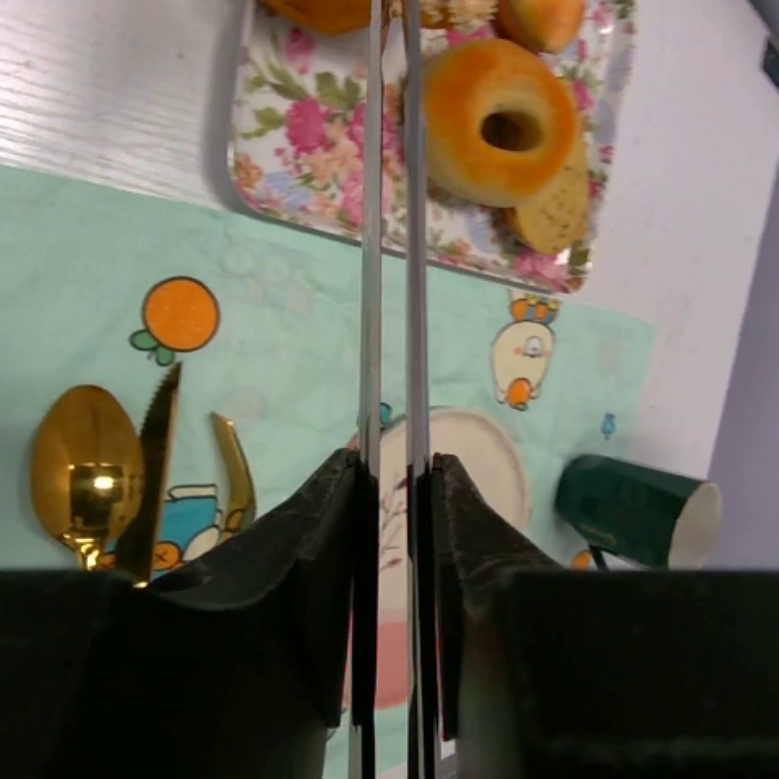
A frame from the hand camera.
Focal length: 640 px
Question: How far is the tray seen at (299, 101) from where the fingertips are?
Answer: Approximately 0.228m.

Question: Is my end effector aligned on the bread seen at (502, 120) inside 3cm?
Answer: Nope.

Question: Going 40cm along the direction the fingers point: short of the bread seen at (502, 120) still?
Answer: Nope.

